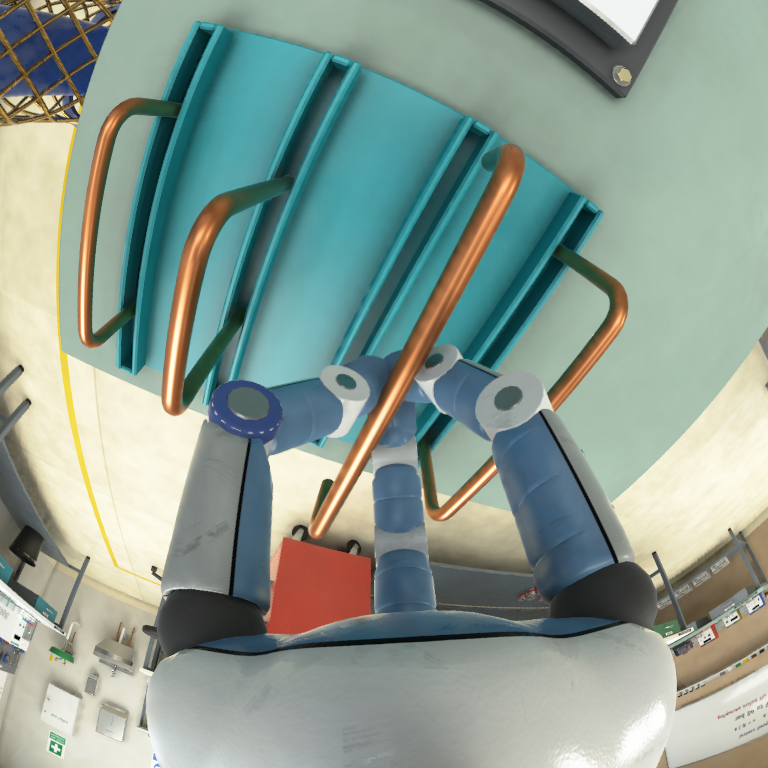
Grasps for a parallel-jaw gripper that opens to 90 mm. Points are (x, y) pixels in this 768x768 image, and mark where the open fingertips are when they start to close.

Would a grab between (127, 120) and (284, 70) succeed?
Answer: No

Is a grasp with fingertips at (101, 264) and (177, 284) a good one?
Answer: No

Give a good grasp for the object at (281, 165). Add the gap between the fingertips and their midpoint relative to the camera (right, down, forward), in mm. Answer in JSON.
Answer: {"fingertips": [[175, 249], [270, 273]], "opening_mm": 38, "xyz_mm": [-57, -43, 113]}

